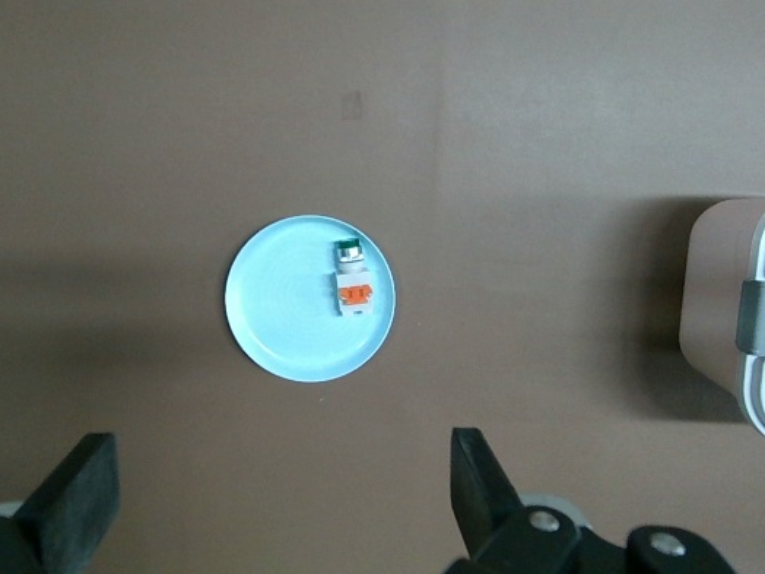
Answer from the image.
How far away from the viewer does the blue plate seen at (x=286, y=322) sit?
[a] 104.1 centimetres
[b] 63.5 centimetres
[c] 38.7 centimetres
[b]

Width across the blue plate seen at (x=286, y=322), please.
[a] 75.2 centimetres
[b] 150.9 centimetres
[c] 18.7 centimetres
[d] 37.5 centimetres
[c]

